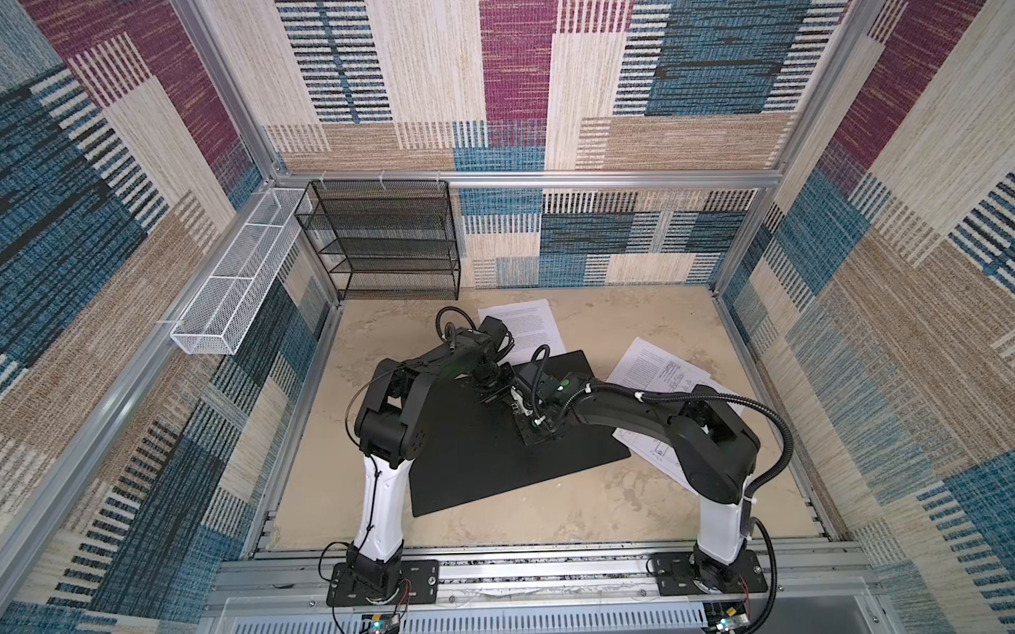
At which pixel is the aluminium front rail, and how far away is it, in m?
(803, 578), 0.752 m
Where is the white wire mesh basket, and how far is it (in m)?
(221, 317), 0.720 m
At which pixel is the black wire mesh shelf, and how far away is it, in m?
(376, 240), 1.126 m
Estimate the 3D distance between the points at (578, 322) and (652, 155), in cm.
46.4
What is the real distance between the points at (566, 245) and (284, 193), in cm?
73.6
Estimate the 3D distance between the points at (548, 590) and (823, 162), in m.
1.028
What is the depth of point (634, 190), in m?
1.030
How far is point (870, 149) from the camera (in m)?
0.730
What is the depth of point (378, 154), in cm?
92.8
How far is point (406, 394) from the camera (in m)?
0.612
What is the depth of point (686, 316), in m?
1.166
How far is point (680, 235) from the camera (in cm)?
113.8
